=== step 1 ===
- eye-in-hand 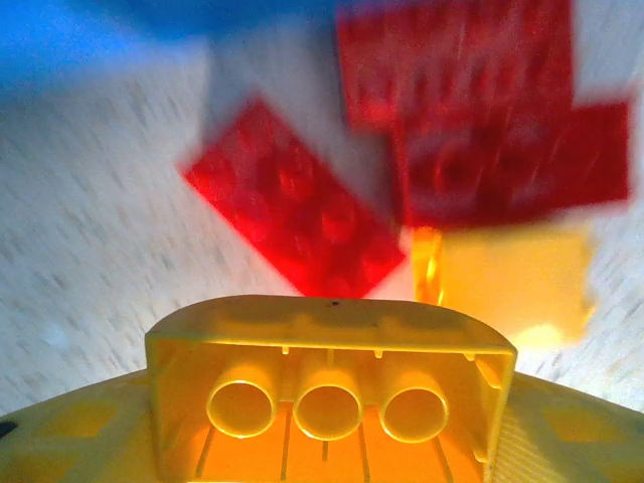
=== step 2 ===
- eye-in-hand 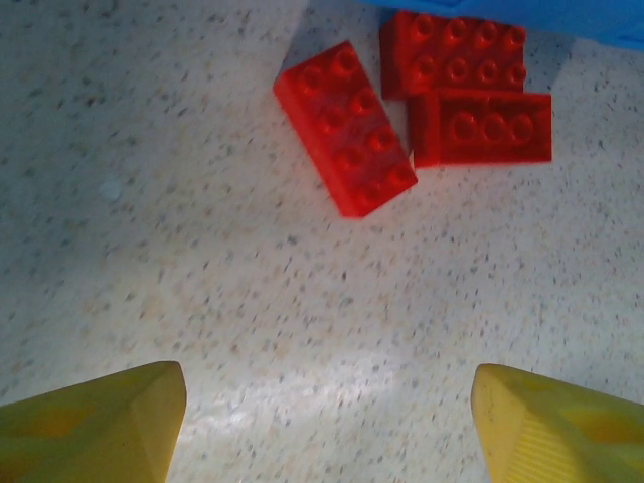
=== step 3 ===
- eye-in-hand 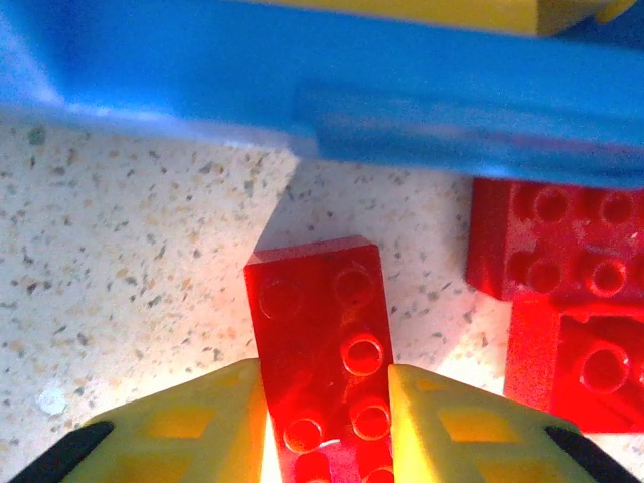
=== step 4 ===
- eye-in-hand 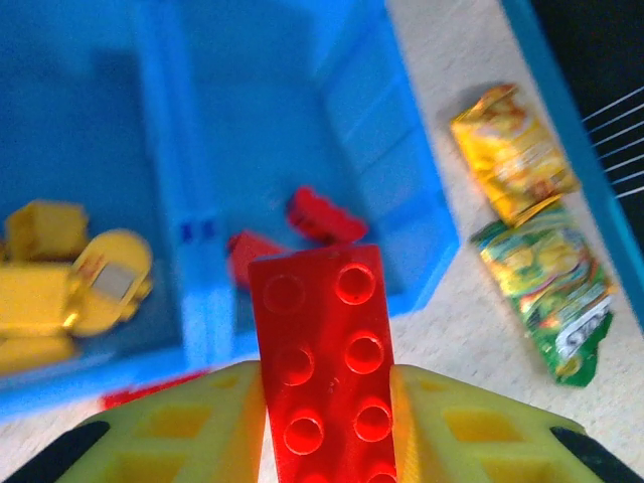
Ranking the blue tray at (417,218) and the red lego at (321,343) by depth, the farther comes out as the blue tray.
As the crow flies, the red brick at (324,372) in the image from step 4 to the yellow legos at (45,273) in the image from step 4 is 18 cm.
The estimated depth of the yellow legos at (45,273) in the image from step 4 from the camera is 20 cm.
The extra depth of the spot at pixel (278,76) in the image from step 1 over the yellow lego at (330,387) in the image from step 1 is 5 cm.
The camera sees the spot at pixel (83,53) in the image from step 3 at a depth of 5 cm.
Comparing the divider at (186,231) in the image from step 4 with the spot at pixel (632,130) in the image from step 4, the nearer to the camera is the divider at (186,231) in the image from step 4.
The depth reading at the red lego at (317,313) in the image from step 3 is 9 cm.
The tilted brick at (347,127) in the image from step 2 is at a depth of 15 cm.
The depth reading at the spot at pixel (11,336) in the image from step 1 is 13 cm.
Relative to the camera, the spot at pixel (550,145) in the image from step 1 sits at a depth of 11 cm.
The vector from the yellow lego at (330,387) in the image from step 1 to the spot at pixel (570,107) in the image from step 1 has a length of 10 cm.
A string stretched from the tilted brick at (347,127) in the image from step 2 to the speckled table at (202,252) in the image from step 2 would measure 8 cm.
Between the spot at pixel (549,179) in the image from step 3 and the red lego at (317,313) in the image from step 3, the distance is 6 cm.
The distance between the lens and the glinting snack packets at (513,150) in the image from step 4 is 41 cm.
